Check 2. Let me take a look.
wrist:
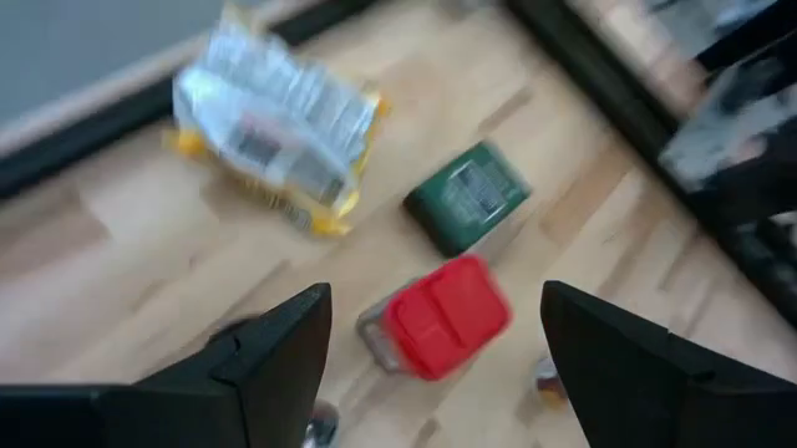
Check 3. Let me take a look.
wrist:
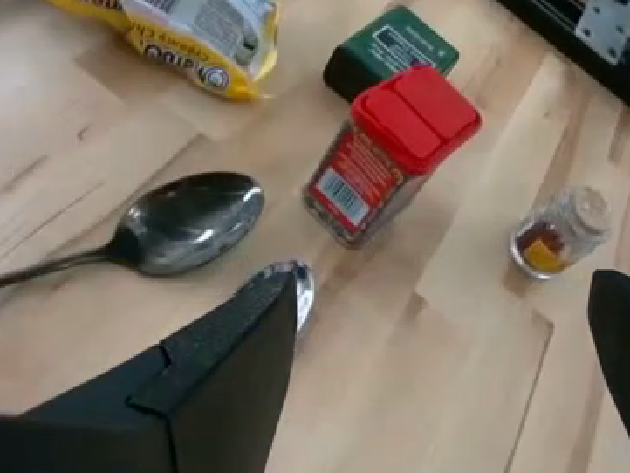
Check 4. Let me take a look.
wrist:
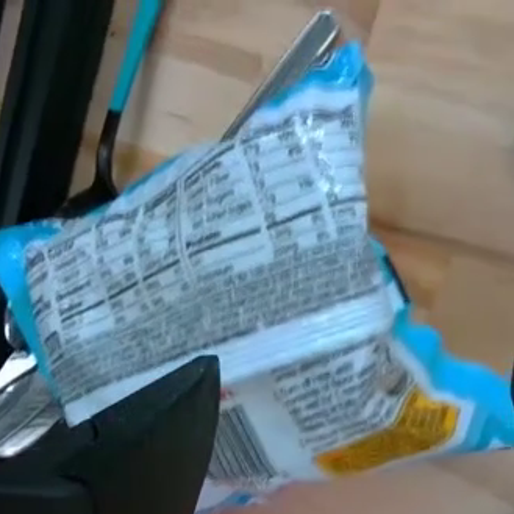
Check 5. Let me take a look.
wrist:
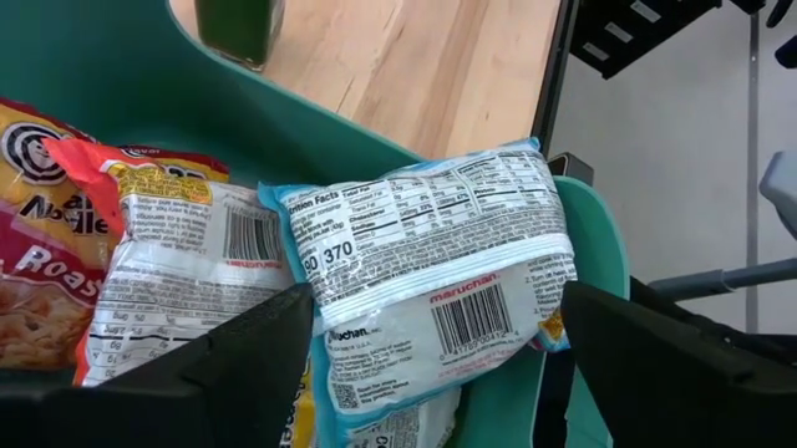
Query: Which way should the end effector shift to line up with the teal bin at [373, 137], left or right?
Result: Left.
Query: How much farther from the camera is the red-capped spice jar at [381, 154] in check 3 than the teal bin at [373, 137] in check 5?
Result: 6.2 cm.
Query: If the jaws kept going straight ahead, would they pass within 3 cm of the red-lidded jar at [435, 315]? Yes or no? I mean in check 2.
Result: No.
